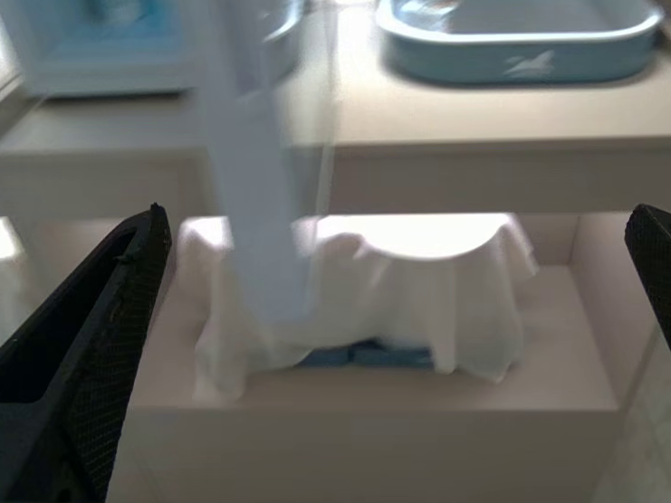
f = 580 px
Which is the more faraway one, pixel (x=436, y=229) or pixel (x=204, y=336)?

Pixel (x=204, y=336)

I want to know how far pixel (x=568, y=313) is from the camera. I need it in m.

1.049 m

farther from camera: pixel (x=372, y=295) than pixel (x=177, y=340)?

No

what depth is pixel (x=481, y=360) at
I need it in m.

0.953 m

Can you tell how far pixel (x=206, y=289) is from the camera? I need it in m.

1.001 m

